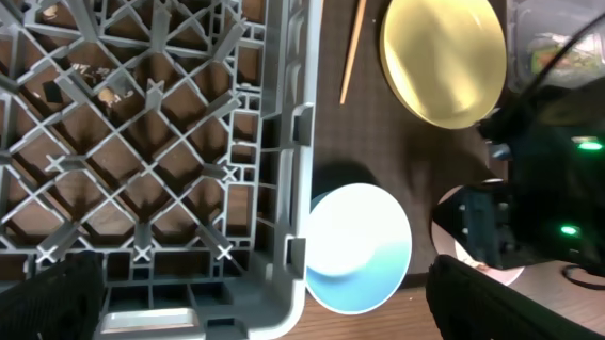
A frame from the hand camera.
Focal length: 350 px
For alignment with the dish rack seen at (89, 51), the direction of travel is left.
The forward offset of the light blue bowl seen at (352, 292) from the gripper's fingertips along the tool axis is 17.0 cm.
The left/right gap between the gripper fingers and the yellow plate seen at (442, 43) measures 21.3 cm right.
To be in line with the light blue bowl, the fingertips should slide 8.5 cm right.
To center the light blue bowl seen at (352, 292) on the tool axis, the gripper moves 8.5 cm right and 20.3 cm down.
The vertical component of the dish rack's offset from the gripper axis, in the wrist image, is 1.9 cm up.
